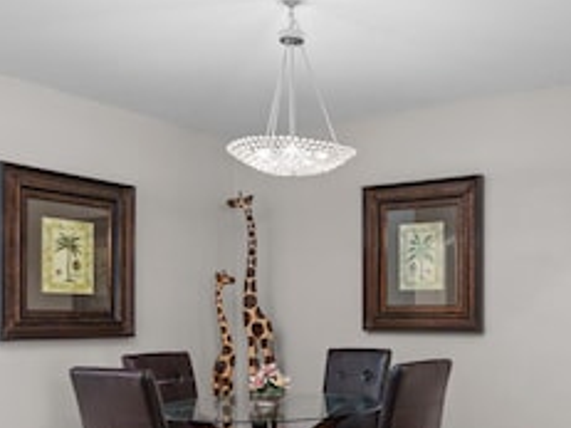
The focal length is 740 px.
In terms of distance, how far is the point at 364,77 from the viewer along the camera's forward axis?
160 inches

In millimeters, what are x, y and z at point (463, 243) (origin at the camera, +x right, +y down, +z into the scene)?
(1047, 172, 4253)

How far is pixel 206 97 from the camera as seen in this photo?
14.8ft

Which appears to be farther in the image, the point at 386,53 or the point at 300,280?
the point at 300,280

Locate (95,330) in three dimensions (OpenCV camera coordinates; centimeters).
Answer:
(-105, 68, 442)

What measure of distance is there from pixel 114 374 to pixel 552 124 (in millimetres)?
2688

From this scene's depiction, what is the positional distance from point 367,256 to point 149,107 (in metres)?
1.56

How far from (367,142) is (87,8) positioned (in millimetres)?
1996

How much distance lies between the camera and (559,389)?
3801 mm

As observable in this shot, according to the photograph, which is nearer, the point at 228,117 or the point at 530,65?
the point at 530,65

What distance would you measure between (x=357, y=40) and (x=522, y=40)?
0.76 m

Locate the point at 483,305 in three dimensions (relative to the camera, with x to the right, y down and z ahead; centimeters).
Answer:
(115, 53, 416)

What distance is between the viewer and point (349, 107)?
4632 millimetres

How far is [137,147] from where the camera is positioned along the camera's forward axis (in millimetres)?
4853

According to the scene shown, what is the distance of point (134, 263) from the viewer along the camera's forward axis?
4718 millimetres

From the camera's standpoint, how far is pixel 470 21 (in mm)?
3234

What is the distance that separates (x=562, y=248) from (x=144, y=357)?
236 cm

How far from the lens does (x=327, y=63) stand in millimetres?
3858

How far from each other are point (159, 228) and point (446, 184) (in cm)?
183

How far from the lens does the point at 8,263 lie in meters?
4.10
